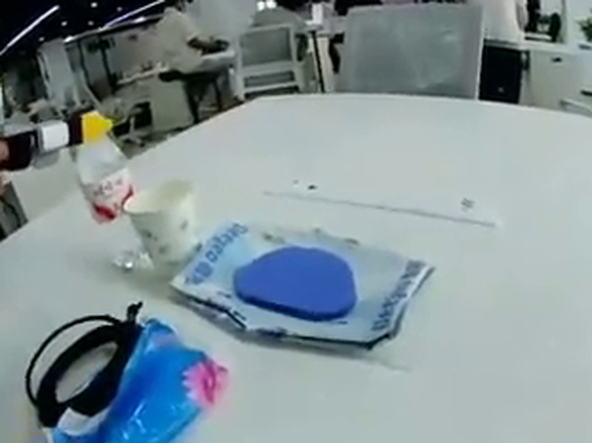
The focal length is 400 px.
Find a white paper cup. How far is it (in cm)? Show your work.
Pixel: (162, 213)
Edge pixels: (139, 237), (196, 219)
Span in pixels = sqrt((196 - 139)**2 + (237 - 219)**2) = 60 px
Real span ~ 5.8 cm
Distance from the camera = focal length * real span / span in pixels = 400 * 5.8 / 60 = 38.7 cm
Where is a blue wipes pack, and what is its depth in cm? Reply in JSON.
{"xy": [276, 282], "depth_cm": 34.8}
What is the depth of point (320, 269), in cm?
35.1
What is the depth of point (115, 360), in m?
0.288
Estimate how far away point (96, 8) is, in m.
4.389
